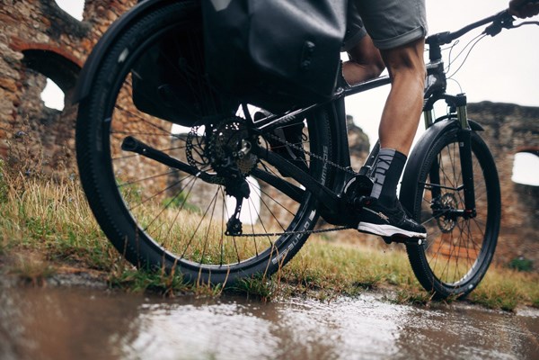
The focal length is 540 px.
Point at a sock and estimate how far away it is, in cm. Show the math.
Pixel: (387, 175)
Edges: (383, 205), (392, 148)
Apparent span = sqrt((392 - 383)^2 + (205 - 148)^2) = 58 px
Real span ≈ 20.0 cm
Depth = focal length * real span / apparent span = 540 * 20.0 / 58 = 186.2 cm
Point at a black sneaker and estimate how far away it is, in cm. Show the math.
Pixel: (388, 220)
Edges: (360, 212), (426, 232)
Apparent span = sqrt((426 - 360)^2 + (232 - 212)^2) = 69 px
Real span ≈ 23.5 cm
Depth = focal length * real span / apparent span = 540 * 23.5 / 69 = 183.9 cm
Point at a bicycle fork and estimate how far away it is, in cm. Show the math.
Pixel: (463, 158)
Edges: (455, 96), (459, 216)
Apparent span = sqrt((459 - 455)^2 + (216 - 96)^2) = 120 px
Real span ≈ 53.3 cm
Depth = focal length * real span / apparent span = 540 * 53.3 / 120 = 239.8 cm
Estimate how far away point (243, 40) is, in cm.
148.2
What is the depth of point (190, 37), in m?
1.644
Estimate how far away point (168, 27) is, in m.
1.571
